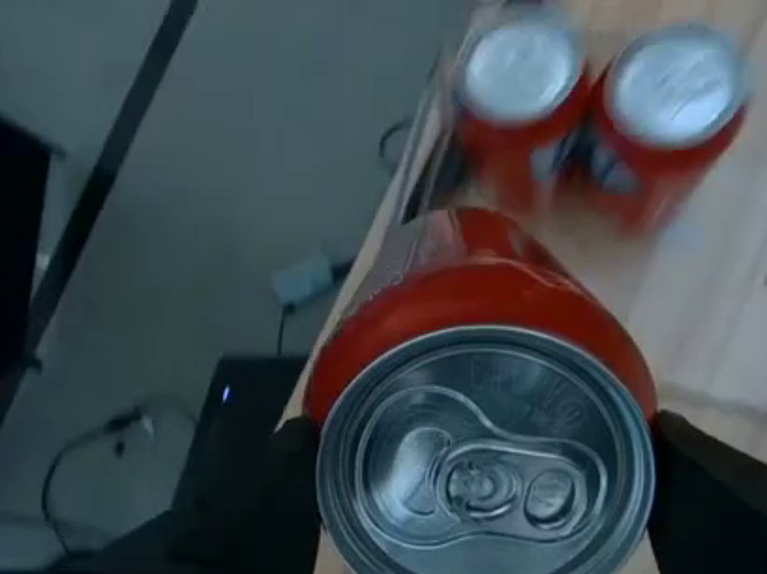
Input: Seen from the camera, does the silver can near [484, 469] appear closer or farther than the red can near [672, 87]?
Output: closer
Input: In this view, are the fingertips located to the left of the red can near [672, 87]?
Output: yes
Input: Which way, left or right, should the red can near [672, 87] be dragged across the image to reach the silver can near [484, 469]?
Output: left
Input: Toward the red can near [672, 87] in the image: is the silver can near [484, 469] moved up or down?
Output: up
